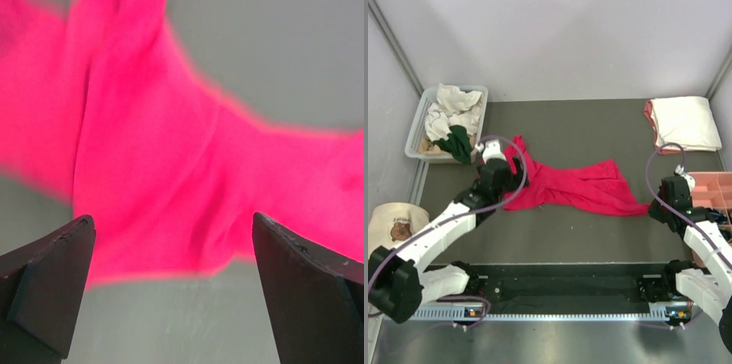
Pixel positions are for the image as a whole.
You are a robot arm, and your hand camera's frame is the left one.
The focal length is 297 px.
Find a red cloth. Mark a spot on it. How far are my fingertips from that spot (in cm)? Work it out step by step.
Where the fingertips would meet: pixel (171, 220), depth ≈ 14.9 cm
Red cloth: pixel (151, 151), depth ≈ 28.0 cm
Forward = object depth - fingertip depth = 28.0 - 14.9 = 13.1 cm
Right of the fingertips ≈ -1.8 cm
Down from the fingertips ≈ -4.8 cm
Total distance = √(forward² + right² + down²) = √(13.1² + (-1.8)² + (-4.8)²) = 14.1 cm
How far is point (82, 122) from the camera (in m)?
0.266
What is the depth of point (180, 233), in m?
0.278
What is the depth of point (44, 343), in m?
0.092
